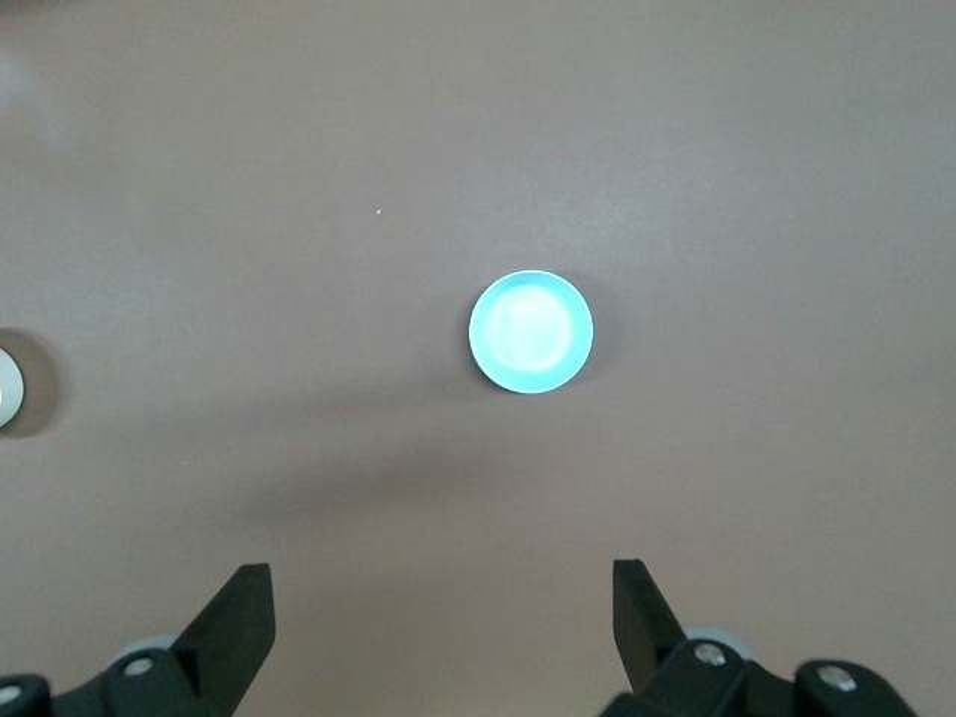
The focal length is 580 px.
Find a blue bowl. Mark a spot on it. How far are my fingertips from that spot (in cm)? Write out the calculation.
Where the fingertips would meet: at (443, 571), depth ≈ 16.4 cm
Blue bowl: at (532, 327), depth ≈ 58.8 cm
Forward = object depth − fingertip depth = 58.8 − 16.4 = 42.4 cm
Right of the fingertips ≈ 6.2 cm
Down from the fingertips ≈ -9.3 cm
Straight-line distance = √(forward² + right² + down²) = √(42.4² + 6.2² + (-9.3)²) = 43.8 cm
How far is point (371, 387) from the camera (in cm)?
61.2
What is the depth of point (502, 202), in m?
0.585
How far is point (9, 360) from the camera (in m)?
0.611
